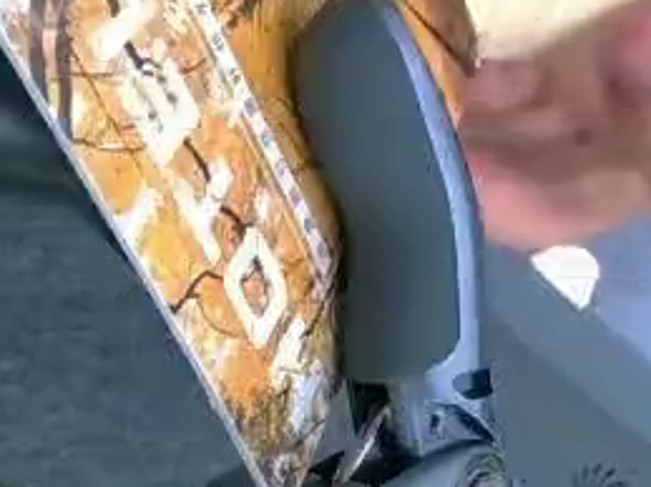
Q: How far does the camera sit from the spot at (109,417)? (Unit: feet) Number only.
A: 4.7
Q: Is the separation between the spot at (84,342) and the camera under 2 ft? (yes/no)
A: No.
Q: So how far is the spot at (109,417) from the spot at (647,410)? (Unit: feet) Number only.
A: 2.2
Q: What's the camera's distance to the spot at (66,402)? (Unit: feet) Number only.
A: 4.5
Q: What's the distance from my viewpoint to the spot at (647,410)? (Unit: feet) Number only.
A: 4.1
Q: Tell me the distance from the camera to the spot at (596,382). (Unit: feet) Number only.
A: 4.2
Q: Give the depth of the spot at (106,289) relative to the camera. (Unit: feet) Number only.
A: 4.4
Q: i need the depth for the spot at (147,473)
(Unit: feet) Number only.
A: 5.0
